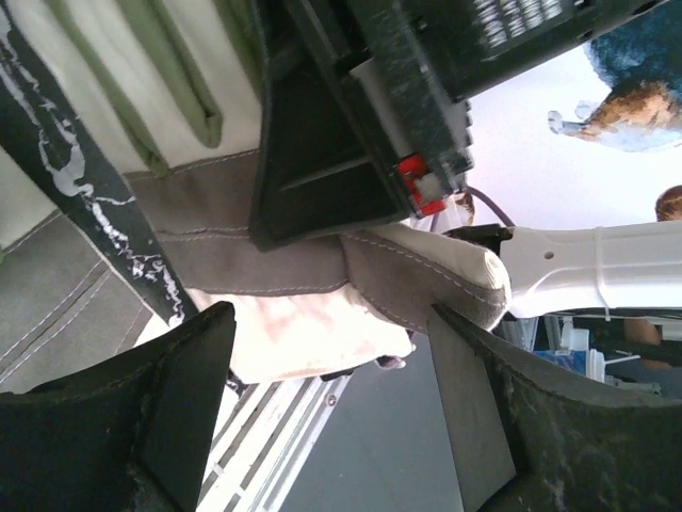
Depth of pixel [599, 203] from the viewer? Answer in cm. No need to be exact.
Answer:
58 cm.
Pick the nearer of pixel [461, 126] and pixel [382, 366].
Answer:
Pixel [461, 126].
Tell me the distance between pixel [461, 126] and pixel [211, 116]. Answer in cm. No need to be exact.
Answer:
9 cm.
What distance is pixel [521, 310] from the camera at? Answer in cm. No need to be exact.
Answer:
34 cm.
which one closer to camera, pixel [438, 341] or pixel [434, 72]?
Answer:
Pixel [434, 72].
